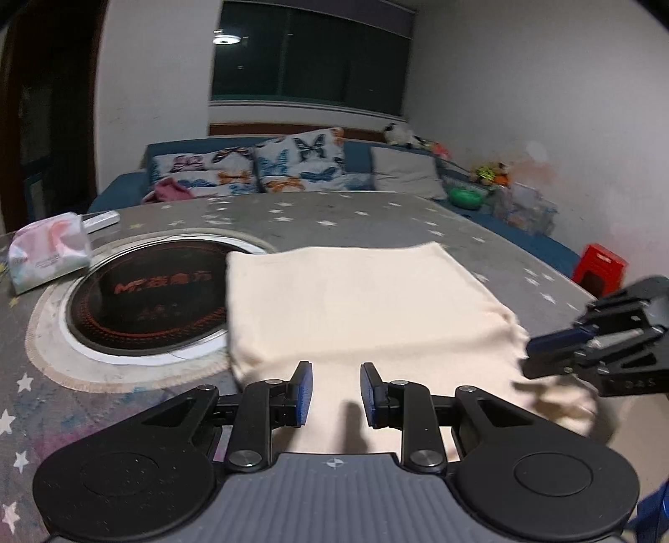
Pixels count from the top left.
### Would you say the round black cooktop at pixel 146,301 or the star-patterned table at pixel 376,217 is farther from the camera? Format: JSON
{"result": "star-patterned table"}

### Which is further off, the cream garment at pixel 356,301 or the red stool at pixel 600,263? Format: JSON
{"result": "red stool"}

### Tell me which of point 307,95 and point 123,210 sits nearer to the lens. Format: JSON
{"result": "point 123,210"}

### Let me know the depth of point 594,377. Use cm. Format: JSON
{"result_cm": 13.4}

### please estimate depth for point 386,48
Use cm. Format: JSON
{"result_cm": 240.0}

